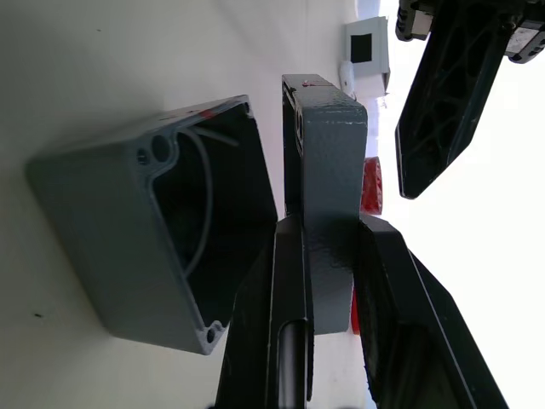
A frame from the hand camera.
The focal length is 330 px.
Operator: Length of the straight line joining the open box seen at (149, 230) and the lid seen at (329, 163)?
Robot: 4.8 cm
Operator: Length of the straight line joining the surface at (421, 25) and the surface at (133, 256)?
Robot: 16.2 cm
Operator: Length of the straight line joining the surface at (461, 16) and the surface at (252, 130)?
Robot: 9.2 cm
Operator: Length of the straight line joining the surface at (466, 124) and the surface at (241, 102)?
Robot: 9.0 cm
